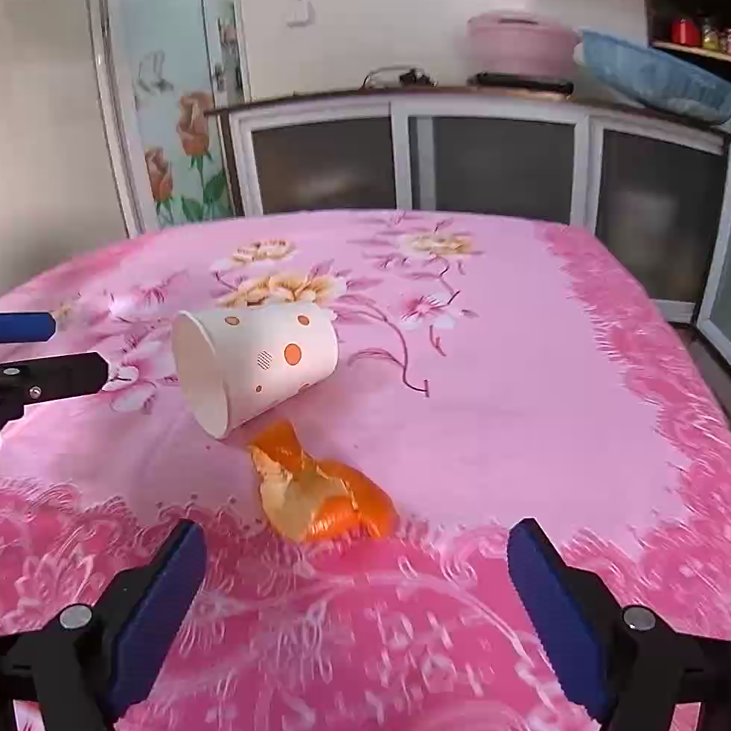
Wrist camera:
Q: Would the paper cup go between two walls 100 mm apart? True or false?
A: True
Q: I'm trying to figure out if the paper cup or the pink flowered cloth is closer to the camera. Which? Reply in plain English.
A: Comparing how far the paper cup and the pink flowered cloth are from the camera, the nearer is the pink flowered cloth.
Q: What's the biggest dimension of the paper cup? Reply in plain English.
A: The physical length of the paper cup comes to roughly 96 mm.
